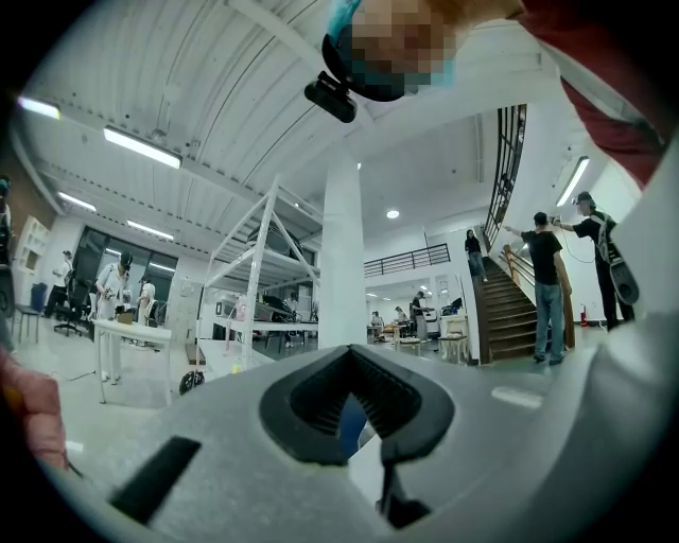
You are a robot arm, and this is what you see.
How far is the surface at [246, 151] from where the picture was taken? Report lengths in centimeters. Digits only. 164
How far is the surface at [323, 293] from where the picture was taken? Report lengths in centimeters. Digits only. 102
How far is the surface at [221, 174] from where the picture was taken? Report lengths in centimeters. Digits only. 196
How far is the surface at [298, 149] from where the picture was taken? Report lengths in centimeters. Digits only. 171
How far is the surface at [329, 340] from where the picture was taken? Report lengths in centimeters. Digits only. 91
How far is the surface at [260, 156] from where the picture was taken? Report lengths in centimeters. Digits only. 176
